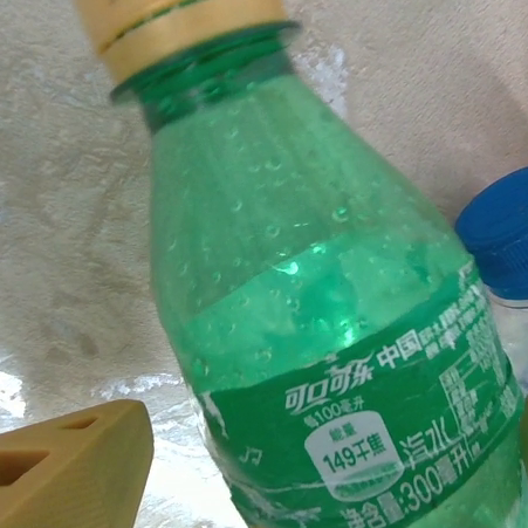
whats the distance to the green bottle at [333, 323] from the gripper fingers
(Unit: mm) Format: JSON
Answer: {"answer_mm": 43}
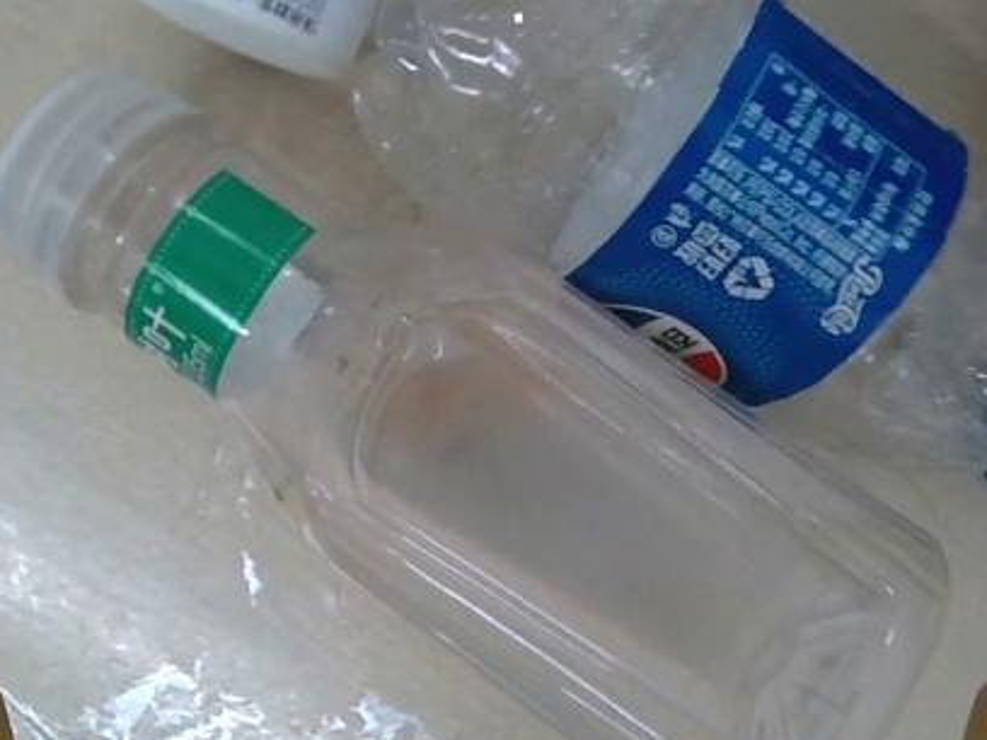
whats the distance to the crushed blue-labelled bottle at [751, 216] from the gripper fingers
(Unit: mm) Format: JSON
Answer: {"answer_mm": 82}
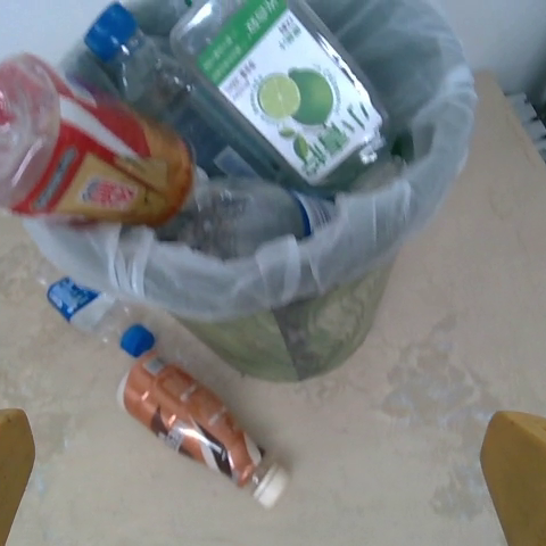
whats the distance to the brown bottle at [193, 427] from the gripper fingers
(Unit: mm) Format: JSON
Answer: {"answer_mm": 292}
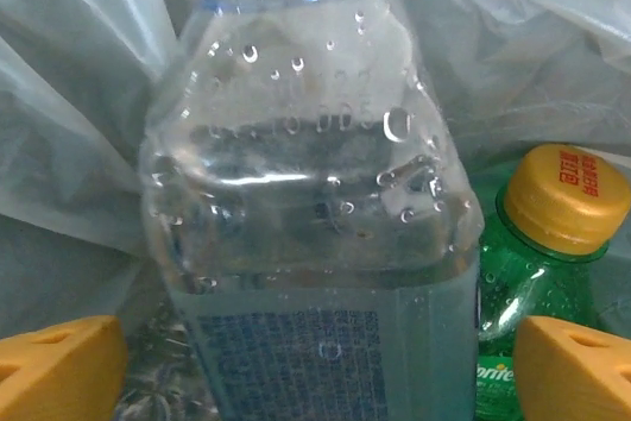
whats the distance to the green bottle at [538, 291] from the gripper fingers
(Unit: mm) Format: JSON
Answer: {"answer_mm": 83}
